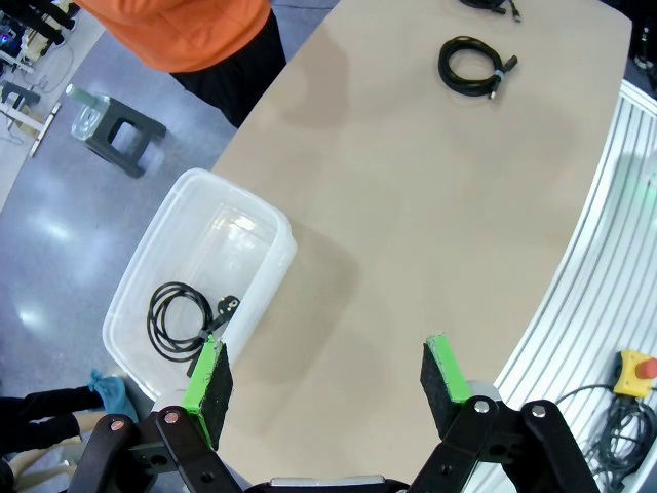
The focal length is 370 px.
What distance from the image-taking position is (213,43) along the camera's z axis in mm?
706

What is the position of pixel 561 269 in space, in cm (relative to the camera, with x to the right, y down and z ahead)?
(43.2, 3.1, 59.5)

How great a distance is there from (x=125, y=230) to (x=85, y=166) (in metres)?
0.678

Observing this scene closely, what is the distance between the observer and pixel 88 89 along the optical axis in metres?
2.227

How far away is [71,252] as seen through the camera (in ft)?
6.306

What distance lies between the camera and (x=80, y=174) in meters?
2.032

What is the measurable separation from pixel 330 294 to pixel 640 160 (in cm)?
73.2

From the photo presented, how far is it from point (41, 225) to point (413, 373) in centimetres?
266.2

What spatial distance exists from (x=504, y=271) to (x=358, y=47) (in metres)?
0.486

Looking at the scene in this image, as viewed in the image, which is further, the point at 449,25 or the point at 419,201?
the point at 449,25

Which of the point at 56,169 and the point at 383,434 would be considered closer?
the point at 383,434

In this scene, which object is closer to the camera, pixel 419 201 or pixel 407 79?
pixel 419 201

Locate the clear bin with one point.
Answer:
[279, 240]

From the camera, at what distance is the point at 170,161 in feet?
6.035

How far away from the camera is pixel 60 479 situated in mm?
1634

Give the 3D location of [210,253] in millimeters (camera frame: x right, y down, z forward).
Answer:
(-200, 0, 620)

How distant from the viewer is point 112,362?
66.74 inches

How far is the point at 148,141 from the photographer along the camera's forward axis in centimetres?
186.7
